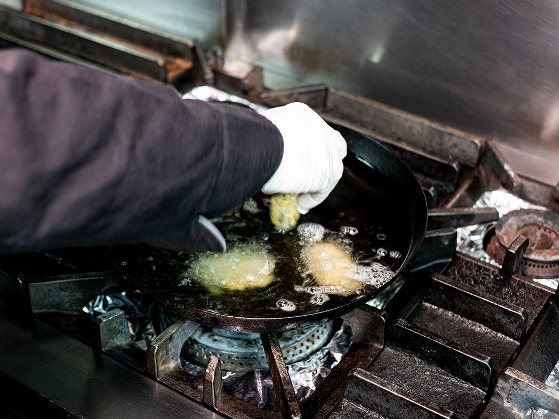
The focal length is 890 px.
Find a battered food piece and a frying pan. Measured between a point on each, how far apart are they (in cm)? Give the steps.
Battered food piece: pixel (233, 269), depth ≈ 87.3 cm
Frying pan: pixel (279, 304), depth ≈ 83.1 cm
Difference in the image plane ≈ 5.3 cm
Depth difference = 87.3 - 83.1 = 4.2 cm
Straight-line distance = √(difference in the image plane² + depth difference²) = √(5.3² + 4.2²) = 6.8 cm
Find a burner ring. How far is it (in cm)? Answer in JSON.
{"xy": [251, 346], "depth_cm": 89.3}
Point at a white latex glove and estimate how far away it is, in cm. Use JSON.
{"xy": [306, 156], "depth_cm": 82.2}
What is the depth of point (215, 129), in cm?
71.9
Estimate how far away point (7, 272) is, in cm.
89.3
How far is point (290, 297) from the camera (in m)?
0.842
